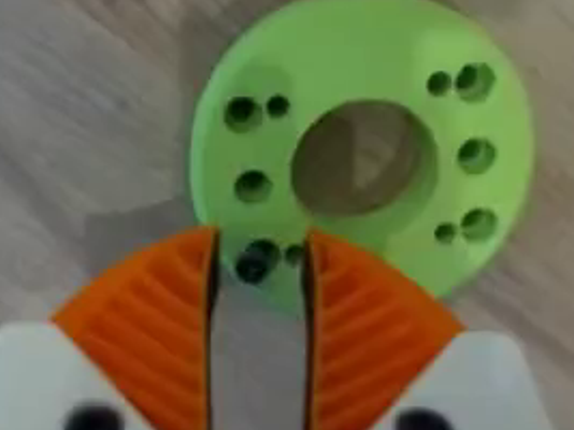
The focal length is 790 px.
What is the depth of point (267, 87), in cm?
18.9
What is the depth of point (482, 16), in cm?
20.5
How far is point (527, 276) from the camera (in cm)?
23.1
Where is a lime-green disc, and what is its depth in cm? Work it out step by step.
Position in the image: (353, 44)
Edge pixels: (190, 162), (530, 127)
Size in pixels = √((530 - 190)² + (162 - 127)²) = 342 px
Real size ≈ 8.6 cm
Depth = focal length · real size / size in pixels = 790 · 8.6 / 342 = 19.9 cm
